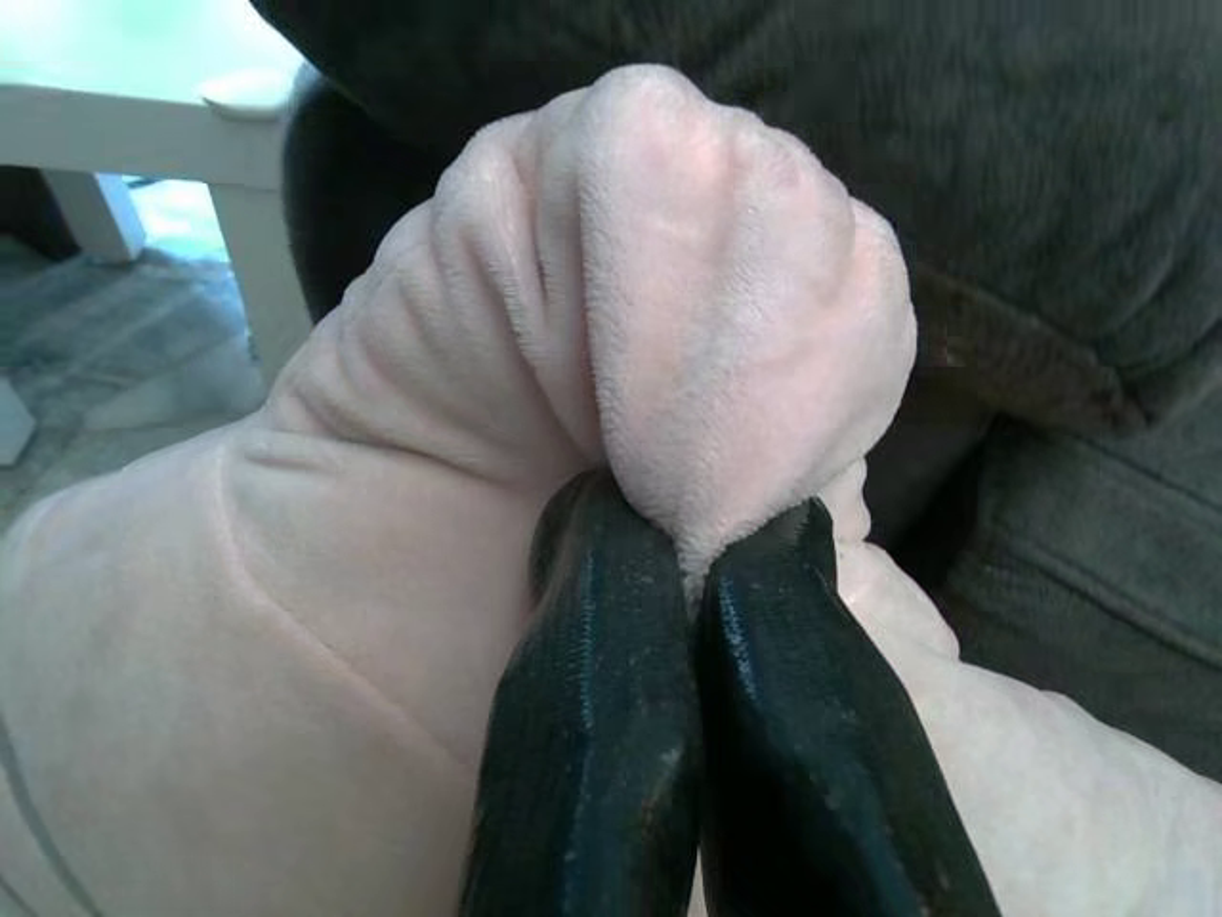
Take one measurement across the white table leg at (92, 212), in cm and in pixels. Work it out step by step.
Physical span ~ 7.1 cm
Edge pixels: (70, 224), (129, 194)
Span in pixels = sqrt((129 - 70)**2 + (224 - 194)**2) = 66 px
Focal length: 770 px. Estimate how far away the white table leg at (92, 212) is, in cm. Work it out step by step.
Distance from the camera = focal length * physical span / span in pixels = 770 * 7.1 / 66 = 82.8 cm
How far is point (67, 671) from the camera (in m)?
0.12
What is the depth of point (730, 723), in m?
0.06
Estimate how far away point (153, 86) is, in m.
0.41
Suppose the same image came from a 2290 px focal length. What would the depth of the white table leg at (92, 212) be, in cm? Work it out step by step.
Distance from the camera = focal length * physical span / span in pixels = 2290 * 7.1 / 66 = 246.3 cm
